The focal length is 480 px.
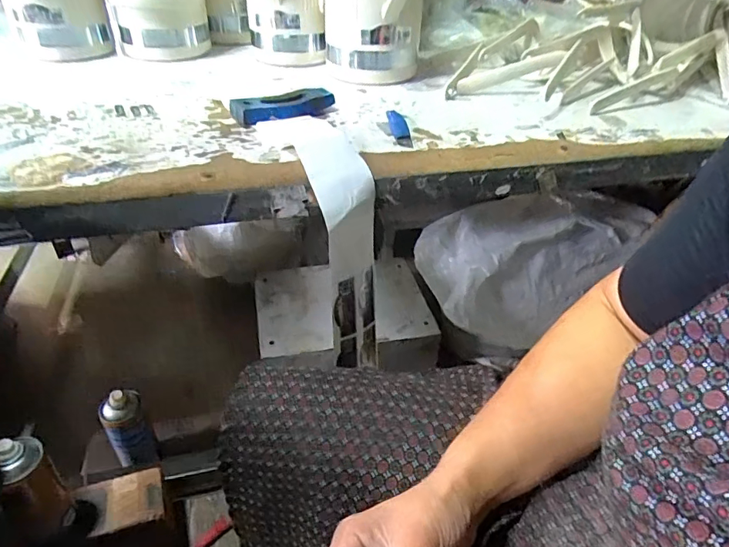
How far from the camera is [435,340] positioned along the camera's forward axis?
1042mm

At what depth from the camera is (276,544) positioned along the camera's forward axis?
1.410ft

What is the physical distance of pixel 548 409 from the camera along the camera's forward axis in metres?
0.35

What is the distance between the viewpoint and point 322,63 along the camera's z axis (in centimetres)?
84.4

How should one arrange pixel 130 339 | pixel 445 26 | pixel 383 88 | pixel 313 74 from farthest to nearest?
pixel 130 339 > pixel 445 26 > pixel 313 74 > pixel 383 88

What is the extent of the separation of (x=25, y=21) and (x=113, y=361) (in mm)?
769

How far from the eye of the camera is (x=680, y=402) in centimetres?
22.7

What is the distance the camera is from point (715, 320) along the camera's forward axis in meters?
0.22

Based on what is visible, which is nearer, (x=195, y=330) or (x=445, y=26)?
(x=445, y=26)

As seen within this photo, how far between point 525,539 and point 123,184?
0.47 meters

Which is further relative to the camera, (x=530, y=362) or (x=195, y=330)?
(x=195, y=330)

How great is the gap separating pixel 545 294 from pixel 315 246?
593 millimetres

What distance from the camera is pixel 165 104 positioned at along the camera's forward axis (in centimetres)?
66.2

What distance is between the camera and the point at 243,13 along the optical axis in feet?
3.30

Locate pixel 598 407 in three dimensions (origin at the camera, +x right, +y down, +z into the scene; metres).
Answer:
(0.169, 0.097, 0.348)

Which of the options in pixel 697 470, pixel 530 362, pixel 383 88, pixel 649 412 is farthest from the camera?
pixel 383 88

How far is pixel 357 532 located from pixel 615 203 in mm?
854

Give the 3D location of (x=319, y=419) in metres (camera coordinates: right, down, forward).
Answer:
(-0.037, 0.120, 0.394)

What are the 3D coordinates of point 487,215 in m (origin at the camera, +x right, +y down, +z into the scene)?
(0.224, -0.106, 0.877)

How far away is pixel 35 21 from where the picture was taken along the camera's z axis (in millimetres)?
772

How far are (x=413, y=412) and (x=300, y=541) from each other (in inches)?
5.90

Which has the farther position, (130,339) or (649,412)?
(130,339)

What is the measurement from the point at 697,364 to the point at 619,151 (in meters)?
0.47
